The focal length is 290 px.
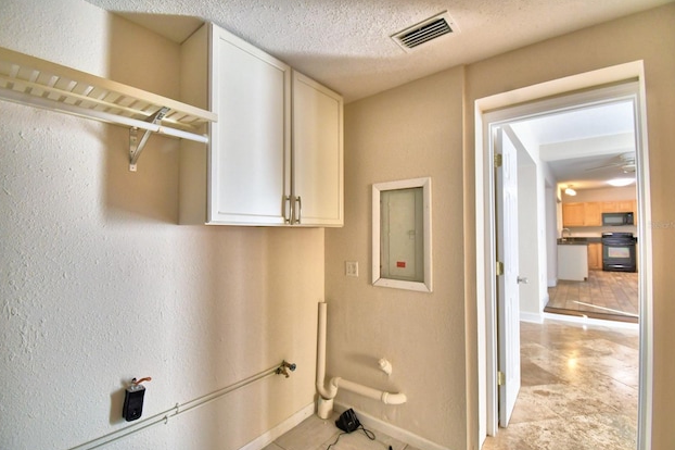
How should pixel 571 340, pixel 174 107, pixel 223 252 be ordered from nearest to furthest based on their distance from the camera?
pixel 174 107, pixel 223 252, pixel 571 340

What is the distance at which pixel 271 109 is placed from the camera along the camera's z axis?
1.62m

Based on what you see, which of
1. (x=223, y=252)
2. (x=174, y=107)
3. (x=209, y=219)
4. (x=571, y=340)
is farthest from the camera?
(x=571, y=340)

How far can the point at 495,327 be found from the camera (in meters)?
1.86

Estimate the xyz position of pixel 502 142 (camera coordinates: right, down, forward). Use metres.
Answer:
(1.17, -0.58, 2.05)

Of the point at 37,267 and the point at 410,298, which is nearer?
the point at 37,267

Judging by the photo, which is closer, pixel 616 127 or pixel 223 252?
pixel 223 252

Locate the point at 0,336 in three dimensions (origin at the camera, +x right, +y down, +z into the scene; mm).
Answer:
(-1222, 404, 1062)

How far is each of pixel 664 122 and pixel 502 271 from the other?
1082 millimetres

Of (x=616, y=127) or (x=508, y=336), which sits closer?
(x=508, y=336)

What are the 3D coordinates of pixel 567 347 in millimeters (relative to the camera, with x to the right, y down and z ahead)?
(2762, 1469, 3471)

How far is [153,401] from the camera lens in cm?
143

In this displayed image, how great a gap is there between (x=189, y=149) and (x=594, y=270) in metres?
12.0

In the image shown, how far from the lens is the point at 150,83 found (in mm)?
1452

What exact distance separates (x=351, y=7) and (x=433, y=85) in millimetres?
810

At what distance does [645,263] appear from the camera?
1300 mm

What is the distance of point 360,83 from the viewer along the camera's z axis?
1977 mm

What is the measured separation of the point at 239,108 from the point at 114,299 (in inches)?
41.9

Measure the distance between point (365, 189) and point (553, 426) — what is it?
2187 mm

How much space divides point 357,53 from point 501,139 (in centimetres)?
115

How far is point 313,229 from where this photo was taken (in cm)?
231

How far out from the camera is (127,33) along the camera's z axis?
1388mm

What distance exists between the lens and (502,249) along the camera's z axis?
1970 mm
